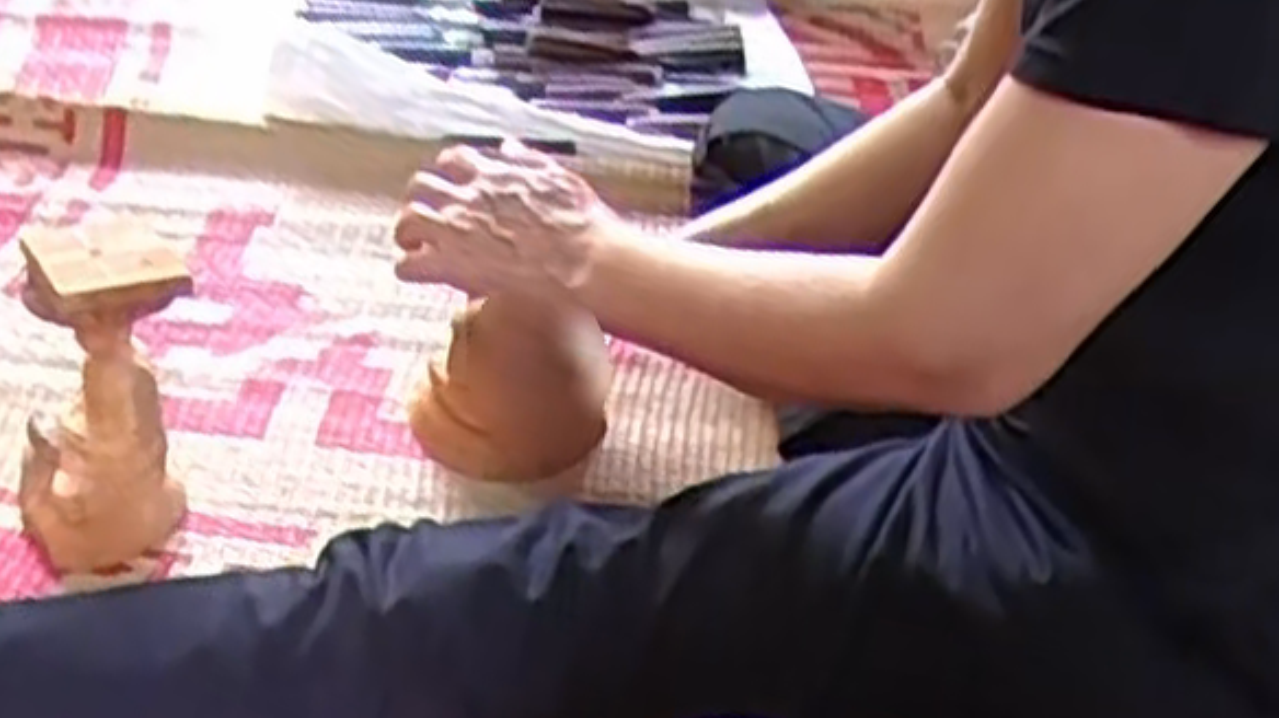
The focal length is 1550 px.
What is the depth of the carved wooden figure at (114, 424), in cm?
86.7
